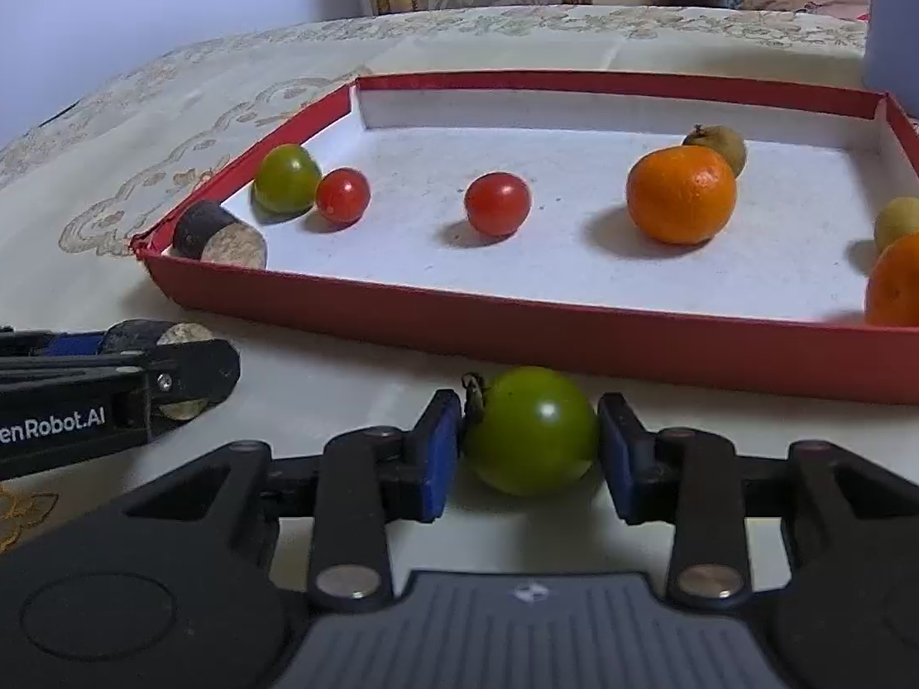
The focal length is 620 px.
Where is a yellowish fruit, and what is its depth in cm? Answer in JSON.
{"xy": [902, 217], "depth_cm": 20.9}
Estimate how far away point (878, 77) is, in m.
0.379
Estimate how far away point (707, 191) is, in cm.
22.7
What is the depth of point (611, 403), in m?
0.129
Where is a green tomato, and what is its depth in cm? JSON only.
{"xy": [530, 441], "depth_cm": 12.6}
